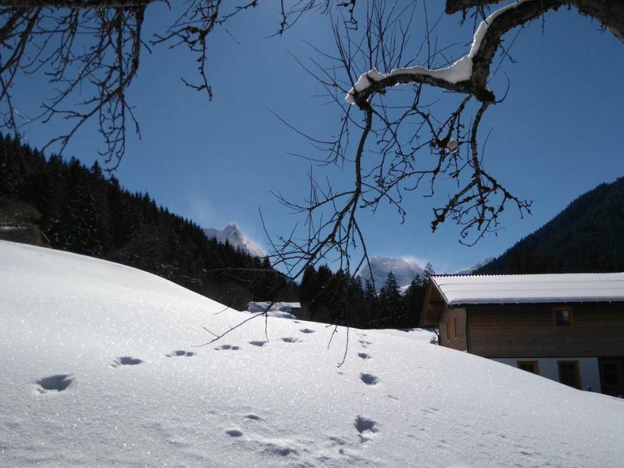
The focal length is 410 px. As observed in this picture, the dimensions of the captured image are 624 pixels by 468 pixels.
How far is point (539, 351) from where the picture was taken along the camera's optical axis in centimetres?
1665

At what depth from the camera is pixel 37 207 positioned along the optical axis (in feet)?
128

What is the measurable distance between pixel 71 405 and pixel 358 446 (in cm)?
199

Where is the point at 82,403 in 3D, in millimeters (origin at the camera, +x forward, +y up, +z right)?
(2722, -1151, -1554)

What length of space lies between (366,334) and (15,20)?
6148 mm

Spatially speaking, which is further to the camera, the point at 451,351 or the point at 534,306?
the point at 534,306

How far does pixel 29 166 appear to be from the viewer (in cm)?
224

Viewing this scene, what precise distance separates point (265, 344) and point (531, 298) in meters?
15.0

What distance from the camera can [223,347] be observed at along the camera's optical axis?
4616mm

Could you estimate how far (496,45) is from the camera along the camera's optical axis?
2.60 meters

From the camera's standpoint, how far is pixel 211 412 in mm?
2958

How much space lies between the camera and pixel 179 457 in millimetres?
2388

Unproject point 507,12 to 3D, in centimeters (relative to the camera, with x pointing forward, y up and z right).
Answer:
(251, 136, 120)

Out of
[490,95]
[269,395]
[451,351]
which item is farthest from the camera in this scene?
[451,351]

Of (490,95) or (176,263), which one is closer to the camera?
(490,95)

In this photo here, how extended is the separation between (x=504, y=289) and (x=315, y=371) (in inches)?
620

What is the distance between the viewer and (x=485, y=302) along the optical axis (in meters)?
16.4

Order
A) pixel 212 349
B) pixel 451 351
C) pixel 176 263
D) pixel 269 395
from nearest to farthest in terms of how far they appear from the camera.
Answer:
pixel 269 395 → pixel 212 349 → pixel 451 351 → pixel 176 263

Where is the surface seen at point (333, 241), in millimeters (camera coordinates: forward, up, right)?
(2288, -41, 119)

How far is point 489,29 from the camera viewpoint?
2533mm

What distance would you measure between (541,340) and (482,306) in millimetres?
2710

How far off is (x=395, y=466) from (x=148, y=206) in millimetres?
60697

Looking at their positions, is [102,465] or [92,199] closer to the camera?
[102,465]
